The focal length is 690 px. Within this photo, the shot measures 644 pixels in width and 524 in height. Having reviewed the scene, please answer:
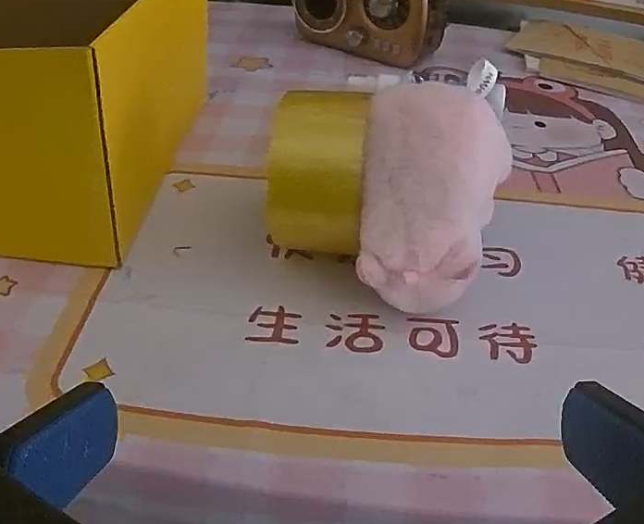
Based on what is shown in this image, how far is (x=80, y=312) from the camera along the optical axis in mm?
317

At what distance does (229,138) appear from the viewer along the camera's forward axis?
0.463 meters

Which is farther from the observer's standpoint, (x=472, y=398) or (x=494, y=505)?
(x=472, y=398)

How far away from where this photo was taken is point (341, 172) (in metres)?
0.305

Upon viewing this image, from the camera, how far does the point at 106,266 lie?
343 mm

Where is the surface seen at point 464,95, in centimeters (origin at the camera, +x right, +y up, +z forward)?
(6.6, 7.7, 31.2)

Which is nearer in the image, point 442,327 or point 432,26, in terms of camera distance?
point 442,327

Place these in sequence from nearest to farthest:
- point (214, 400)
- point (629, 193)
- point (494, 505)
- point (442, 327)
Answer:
point (494, 505), point (214, 400), point (442, 327), point (629, 193)

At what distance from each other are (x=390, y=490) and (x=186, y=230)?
189 millimetres

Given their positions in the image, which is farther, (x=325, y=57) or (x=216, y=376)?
(x=325, y=57)

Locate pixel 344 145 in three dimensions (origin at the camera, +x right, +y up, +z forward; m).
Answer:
(0.010, 0.052, 0.306)

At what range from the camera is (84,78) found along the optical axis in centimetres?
28.0

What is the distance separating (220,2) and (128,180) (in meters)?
0.450

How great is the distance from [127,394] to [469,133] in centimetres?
18.7

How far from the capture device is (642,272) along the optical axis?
1.194ft

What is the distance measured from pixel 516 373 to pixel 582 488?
66mm

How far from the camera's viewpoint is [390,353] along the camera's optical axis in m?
0.308

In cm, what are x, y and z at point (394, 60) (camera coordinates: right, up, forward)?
(6.3, 17.4, 58.2)

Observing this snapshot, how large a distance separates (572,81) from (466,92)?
0.328 metres

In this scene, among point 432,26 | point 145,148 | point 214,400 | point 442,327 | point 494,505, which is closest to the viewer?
point 494,505

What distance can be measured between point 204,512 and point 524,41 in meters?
0.568

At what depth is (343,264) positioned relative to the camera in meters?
0.358

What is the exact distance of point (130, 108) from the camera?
330 mm
